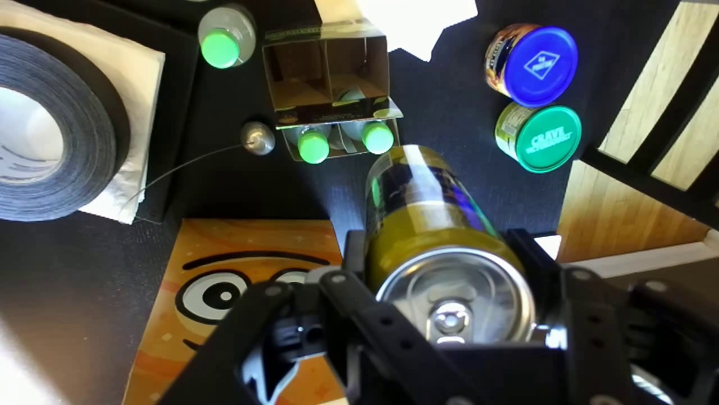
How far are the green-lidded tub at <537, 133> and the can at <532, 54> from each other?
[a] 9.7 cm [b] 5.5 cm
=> a
